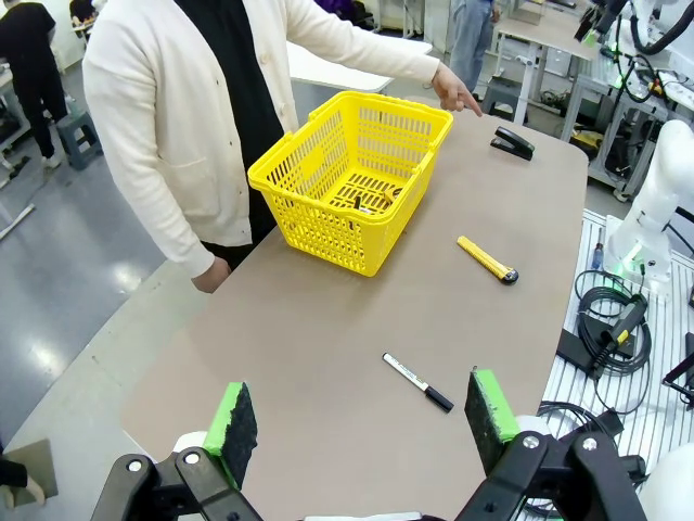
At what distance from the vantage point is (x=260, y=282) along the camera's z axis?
0.718 m

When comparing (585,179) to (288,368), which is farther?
(585,179)

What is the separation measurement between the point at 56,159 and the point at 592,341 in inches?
151.84

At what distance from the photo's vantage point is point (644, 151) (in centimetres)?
180.2

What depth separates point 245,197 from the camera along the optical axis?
2.595ft

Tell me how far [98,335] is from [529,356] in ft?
6.246

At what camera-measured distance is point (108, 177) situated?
252.8cm

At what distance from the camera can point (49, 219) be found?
2.282 metres

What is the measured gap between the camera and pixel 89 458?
1280 millimetres

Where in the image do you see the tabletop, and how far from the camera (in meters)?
[325, 326], 0.657 meters

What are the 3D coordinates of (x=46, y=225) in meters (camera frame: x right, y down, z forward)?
(-2.164, -0.287, 2.248)

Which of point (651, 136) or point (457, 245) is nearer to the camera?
point (457, 245)

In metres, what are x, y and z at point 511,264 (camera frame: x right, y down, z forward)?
(0.325, -0.001, 0.723)

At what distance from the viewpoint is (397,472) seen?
498 millimetres

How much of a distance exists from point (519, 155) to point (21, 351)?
98.34 inches

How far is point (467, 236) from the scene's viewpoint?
0.771 m

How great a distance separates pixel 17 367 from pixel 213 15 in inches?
83.03
